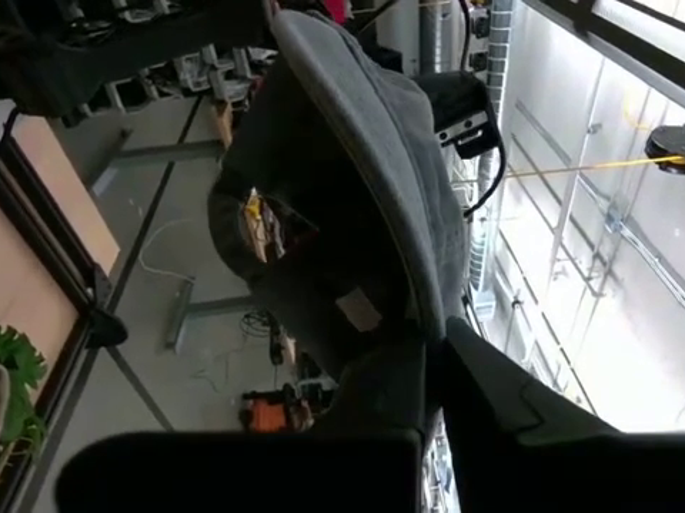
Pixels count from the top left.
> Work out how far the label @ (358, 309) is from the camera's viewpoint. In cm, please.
That's 12.1 cm.
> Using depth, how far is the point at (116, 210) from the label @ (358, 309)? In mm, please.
2879 mm or so.
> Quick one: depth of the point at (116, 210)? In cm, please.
Approximately 269.2 cm.
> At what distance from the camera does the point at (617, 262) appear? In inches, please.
The point at (617, 262) sits about 129.3 in away.
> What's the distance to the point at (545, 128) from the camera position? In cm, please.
Roughly 419.0 cm from the viewpoint.
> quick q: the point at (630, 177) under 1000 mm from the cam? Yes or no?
No
